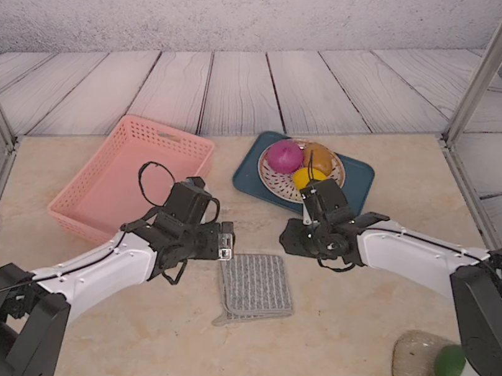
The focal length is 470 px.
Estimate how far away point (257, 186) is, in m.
1.10
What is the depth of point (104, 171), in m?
1.15
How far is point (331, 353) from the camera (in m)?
0.88
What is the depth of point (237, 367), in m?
0.86
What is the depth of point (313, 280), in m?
0.97
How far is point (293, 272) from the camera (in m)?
0.98
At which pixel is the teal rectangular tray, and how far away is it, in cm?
(247, 178), 114.3 cm
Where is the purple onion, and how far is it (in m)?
(283, 157), 1.109 m
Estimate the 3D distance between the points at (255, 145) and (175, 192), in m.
0.53
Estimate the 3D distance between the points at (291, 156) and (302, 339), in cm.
41.3
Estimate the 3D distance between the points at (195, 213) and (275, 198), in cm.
38.5
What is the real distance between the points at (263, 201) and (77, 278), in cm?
63.0
